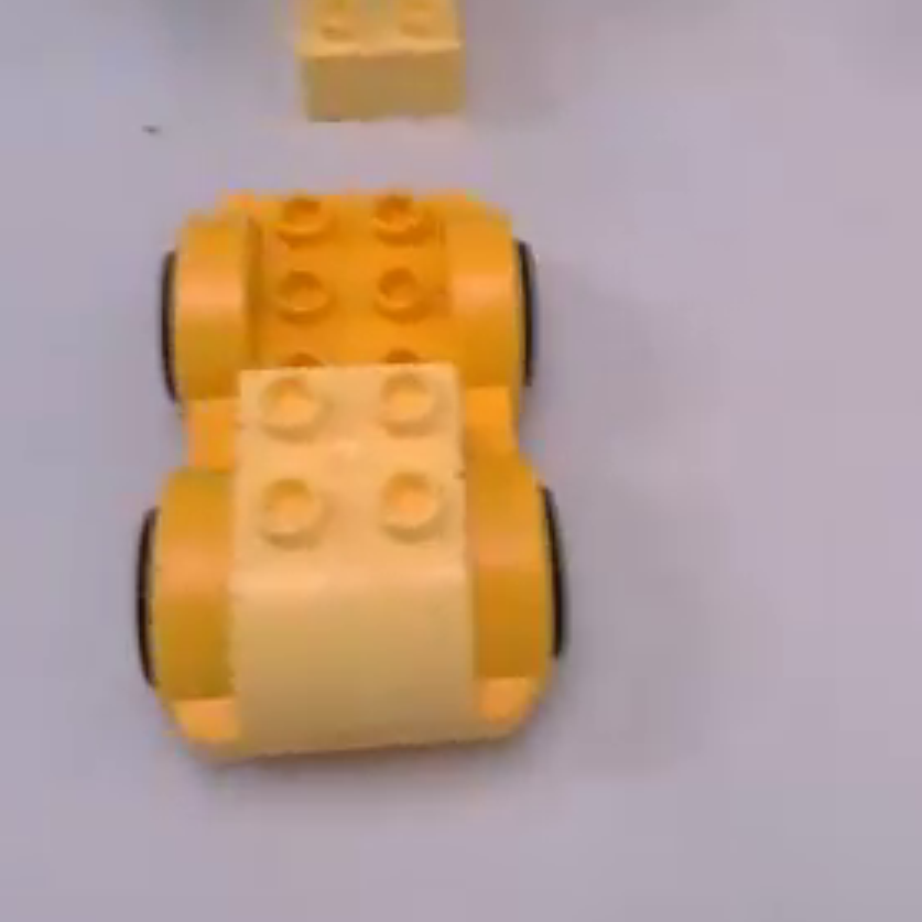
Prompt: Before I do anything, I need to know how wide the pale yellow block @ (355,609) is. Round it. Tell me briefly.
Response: Around 0.03 metres, I'd say.

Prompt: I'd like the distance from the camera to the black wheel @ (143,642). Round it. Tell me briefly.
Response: 0.18 metres or so.

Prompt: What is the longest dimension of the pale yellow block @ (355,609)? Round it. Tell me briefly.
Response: Looks like 0.05 metres.

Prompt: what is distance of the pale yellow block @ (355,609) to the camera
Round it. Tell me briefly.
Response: Looks like 0.17 metres.

